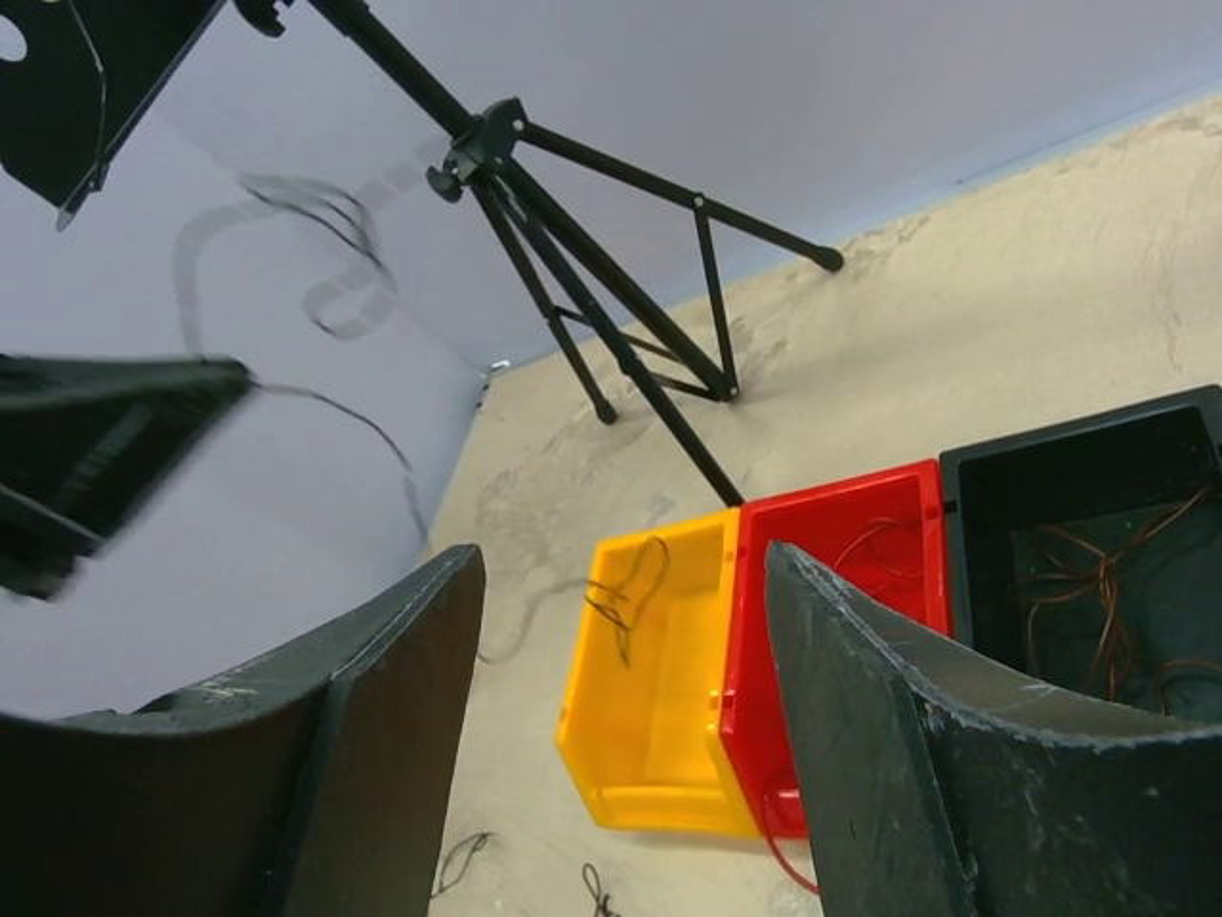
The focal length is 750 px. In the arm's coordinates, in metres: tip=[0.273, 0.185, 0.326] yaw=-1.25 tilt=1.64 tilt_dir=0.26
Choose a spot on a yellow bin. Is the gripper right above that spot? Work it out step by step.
Yellow bin: at (638, 740)
Going straight down, the gripper lands at: (1096, 902)
Error right in the picture ≈ -0.232 m
Error up in the picture ≈ 0.133 m
Picture right, in the arm's axes = (cos(yaw), sin(yaw)) = (cos(-1.25), sin(-1.25)) = (0.315, -0.949)
Picture up, in the arm's axes = (-sin(yaw), cos(yaw)) = (0.949, 0.315)
Move = error right · picture right + error up · picture up = -0.232 · (0.315, -0.949) + 0.133 · (0.949, 0.315) = (0.053, 0.262) m
Goal = tip + move = (0.273, 0.185) + (0.053, 0.262) = (0.326, 0.447) m
Distance to move = √(0.053² + 0.262²) = 0.267 m
Lined up (within 0.02 m)? 0.267 ≥ 0.02, so no
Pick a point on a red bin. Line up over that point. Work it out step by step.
Red bin: at (871, 526)
Going straight down, the gripper lands at: (1096, 902)
Error right in the picture ≈ -0.029 m
Error up in the picture ≈ 0.188 m
Picture right, in the arm's axes = (cos(yaw), sin(yaw)) = (cos(-1.25), sin(-1.25)) = (0.315, -0.949)
Picture up, in the arm's axes = (-sin(yaw), cos(yaw)) = (0.949, 0.315)
Move = error right · picture right + error up · picture up = -0.029 · (0.315, -0.949) + 0.188 · (0.949, 0.315) = (0.169, 0.087) m
Goal = tip + move = (0.273, 0.185) + (0.169, 0.087) = (0.442, 0.272) m
Distance to move = √(0.169² + 0.087²) = 0.190 m
Already lined up (within 0.02 m)? 0.190 ≥ 0.02, so no
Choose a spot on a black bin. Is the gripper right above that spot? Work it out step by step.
Black bin: at (1121, 486)
Going straight down, the gripper lands at: (1096, 902)
Error right in the picture ≈ 0.089 m
Error up in the picture ≈ 0.159 m
Picture right, in the arm's axes = (cos(yaw), sin(yaw)) = (cos(-1.25), sin(-1.25)) = (0.315, -0.949)
Picture up, in the arm's axes = (-sin(yaw), cos(yaw)) = (0.949, 0.315)
Move = error right · picture right + error up · picture up = 0.089 · (0.315, -0.949) + 0.159 · (0.949, 0.315) = (0.179, -0.034) m
Goal = tip + move = (0.273, 0.185) + (0.179, -0.034) = (0.452, 0.151) m
Distance to move = √(0.179² + (-0.034)²) = 0.182 m
Lined up (within 0.02 m)? 0.182 ≥ 0.02, so no
